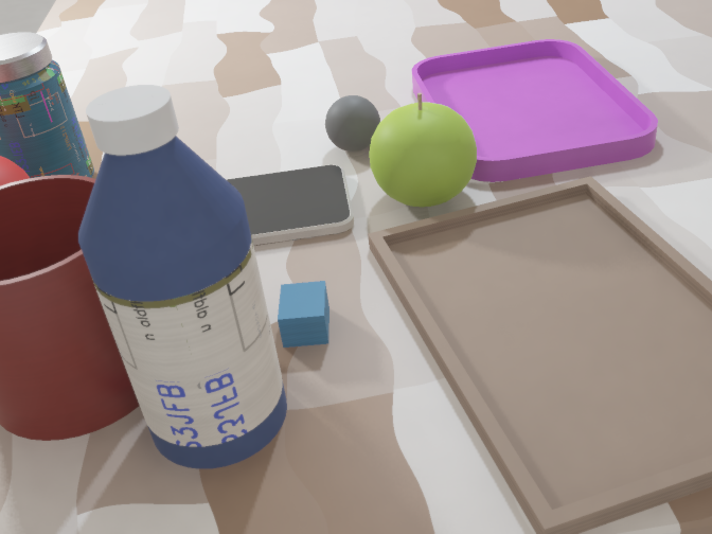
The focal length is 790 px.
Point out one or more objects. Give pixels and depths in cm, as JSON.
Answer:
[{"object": "jar", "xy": [24, 105], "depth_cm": 51.1}, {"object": "block", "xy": [303, 314], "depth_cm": 40.2}, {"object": "tray", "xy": [537, 108], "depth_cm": 59.5}]

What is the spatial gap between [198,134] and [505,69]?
25.8 cm

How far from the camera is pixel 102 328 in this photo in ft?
1.166

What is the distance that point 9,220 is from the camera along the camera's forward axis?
0.397 metres

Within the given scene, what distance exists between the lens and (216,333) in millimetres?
312

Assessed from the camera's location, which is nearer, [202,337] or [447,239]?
[202,337]

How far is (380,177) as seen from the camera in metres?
0.485

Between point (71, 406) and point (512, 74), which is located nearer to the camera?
point (71, 406)

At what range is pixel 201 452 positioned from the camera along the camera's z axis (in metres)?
0.346

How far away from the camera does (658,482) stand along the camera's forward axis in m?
0.310

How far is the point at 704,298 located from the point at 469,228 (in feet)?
0.451

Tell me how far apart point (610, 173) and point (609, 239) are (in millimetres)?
81

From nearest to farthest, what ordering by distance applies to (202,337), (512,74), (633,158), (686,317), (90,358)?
1. (202,337)
2. (90,358)
3. (686,317)
4. (633,158)
5. (512,74)

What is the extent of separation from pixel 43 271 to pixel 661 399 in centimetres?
27.2

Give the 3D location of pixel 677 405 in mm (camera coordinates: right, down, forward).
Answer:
(143, 61, 351)

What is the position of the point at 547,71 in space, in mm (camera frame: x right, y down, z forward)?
(156, -160, 647)

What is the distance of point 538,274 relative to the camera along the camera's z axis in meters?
0.435

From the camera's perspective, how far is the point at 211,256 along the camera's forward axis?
0.965 ft
